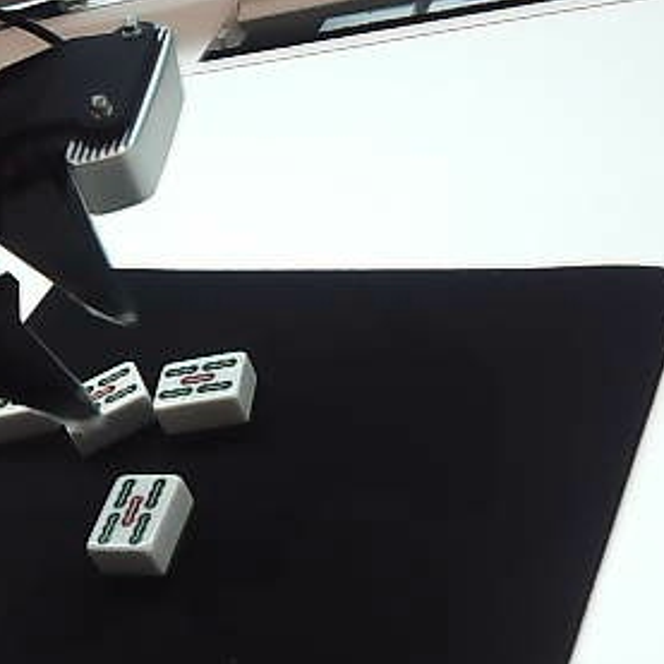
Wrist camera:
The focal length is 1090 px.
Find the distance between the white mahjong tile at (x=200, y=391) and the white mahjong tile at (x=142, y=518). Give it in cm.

8 cm

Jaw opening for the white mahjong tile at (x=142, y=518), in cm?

4 cm

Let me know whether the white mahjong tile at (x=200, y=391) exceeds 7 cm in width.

no

